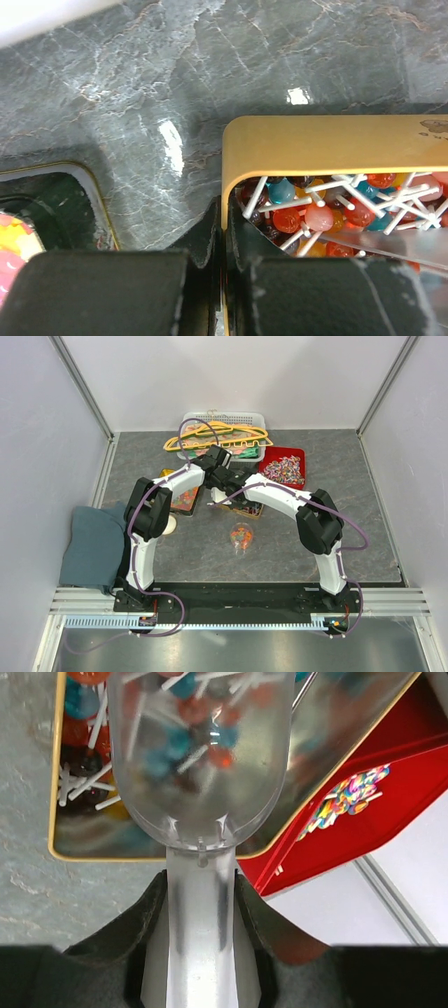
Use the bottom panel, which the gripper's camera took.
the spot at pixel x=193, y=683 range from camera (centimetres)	11
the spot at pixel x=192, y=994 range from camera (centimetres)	13
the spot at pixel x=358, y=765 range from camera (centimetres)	20
